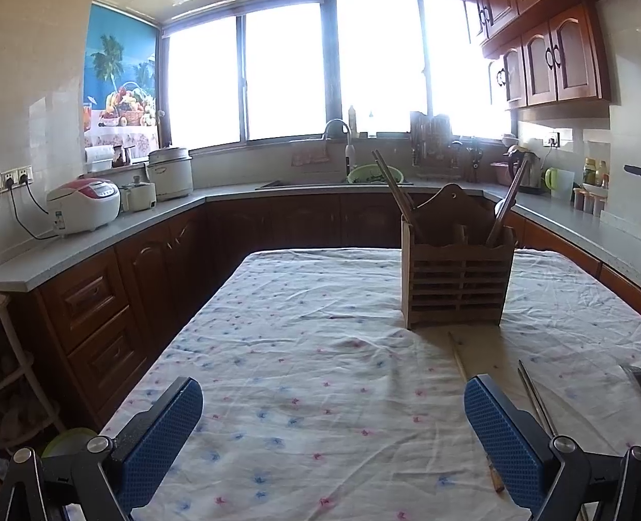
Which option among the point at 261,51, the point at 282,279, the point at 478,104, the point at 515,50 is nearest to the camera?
the point at 282,279

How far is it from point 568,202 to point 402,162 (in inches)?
41.29

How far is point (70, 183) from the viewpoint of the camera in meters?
0.991

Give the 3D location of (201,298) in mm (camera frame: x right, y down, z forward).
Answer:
(-624, 189, 1586)

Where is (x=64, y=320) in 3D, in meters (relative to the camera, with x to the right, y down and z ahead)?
(-0.759, 0.157, 0.709)

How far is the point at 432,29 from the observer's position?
1.771 m

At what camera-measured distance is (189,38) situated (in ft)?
6.482

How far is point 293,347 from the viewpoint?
1.256 ft

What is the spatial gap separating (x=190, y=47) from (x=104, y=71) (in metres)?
0.833

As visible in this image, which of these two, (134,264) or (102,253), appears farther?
(134,264)

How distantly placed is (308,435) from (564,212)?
3.862 feet

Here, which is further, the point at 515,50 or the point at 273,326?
the point at 515,50

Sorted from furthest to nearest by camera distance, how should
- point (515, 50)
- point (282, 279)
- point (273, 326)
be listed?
point (515, 50) > point (282, 279) > point (273, 326)

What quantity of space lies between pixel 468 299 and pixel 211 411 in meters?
0.342

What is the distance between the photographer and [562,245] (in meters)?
0.743

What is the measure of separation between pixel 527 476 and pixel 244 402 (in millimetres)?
286

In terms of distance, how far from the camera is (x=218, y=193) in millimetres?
1706

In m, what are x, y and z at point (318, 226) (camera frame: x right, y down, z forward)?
(-0.011, -0.168, 1.589)

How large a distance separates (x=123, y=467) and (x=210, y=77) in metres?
2.639

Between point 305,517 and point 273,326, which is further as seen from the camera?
point 273,326

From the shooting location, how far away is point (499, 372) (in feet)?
0.992

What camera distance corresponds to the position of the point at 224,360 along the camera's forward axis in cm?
36.1

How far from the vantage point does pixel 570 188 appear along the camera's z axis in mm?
1128
